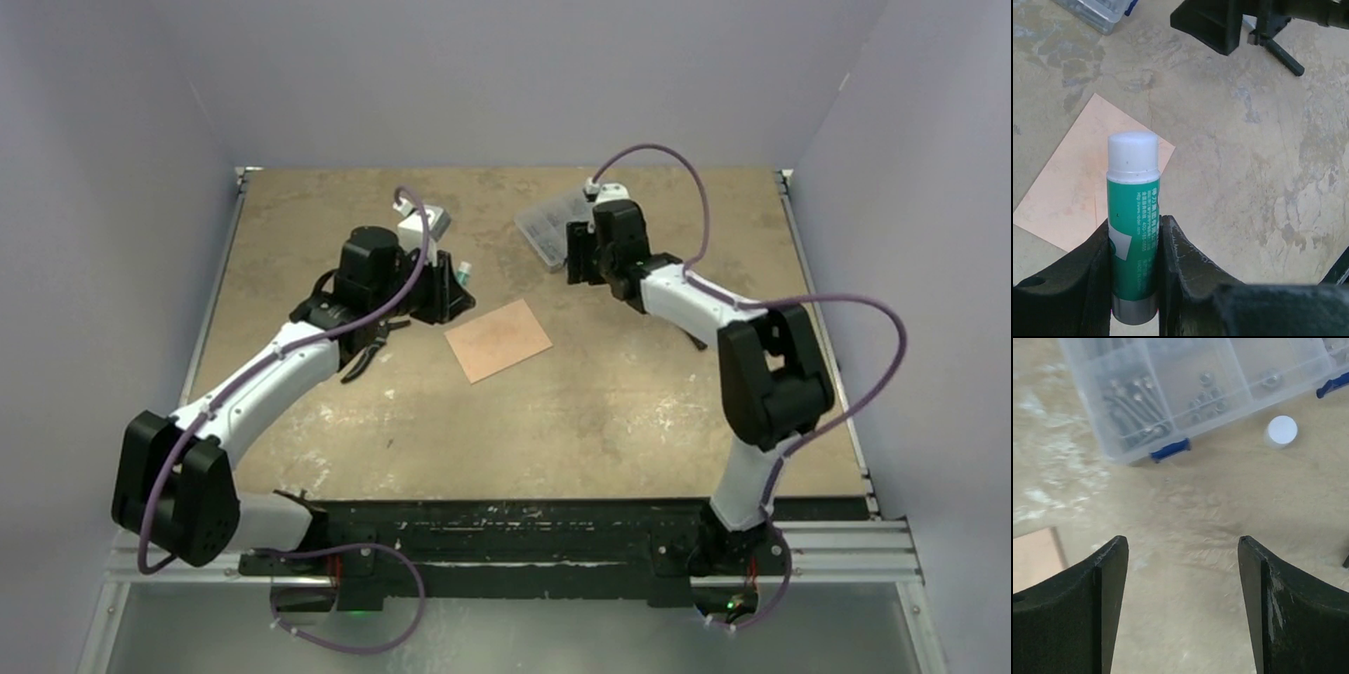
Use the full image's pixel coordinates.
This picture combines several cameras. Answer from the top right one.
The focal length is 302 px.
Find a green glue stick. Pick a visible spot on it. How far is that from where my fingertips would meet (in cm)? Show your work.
Where the fingertips would meet: pixel (1142, 220), depth ≈ 14.8 cm
Green glue stick: pixel (1134, 209), depth ≈ 10.5 cm
Forward = object depth − fingertip depth = 10.5 − 14.8 = -4.3 cm
Right of the fingertips ≈ 0.0 cm
Down from the fingertips ≈ -1.1 cm
Straight-line distance = √(forward² + right² + down²) = √((-4.3)² + 0.0² + (-1.1)²) = 4.4 cm
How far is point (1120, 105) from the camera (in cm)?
34.7
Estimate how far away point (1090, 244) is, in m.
0.102
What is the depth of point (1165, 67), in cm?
38.0
